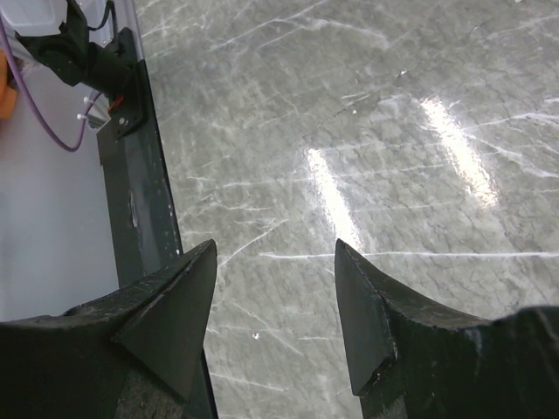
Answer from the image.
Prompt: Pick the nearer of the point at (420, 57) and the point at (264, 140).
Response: The point at (420, 57) is the nearer one.

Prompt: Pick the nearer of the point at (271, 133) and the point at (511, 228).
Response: The point at (511, 228) is the nearer one.

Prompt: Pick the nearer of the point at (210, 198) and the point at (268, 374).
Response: The point at (268, 374) is the nearer one.

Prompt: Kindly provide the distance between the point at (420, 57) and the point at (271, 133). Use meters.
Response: Looks like 0.168 m.

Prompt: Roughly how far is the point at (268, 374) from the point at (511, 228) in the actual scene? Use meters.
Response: Looks like 0.250 m.

